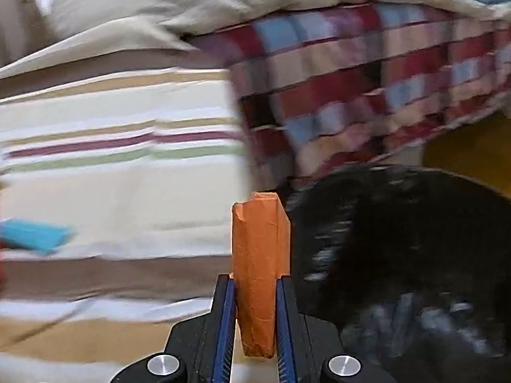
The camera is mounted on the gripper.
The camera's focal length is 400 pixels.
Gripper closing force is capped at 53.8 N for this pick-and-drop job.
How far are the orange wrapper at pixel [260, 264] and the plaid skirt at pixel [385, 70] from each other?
28.4 inches

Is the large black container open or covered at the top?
The large black container is open at the top.

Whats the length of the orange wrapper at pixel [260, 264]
2.0 inches

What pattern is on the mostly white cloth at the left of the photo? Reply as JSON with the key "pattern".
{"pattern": "stripes"}

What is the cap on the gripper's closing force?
53.8 N

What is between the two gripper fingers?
An orange wrapper-like object

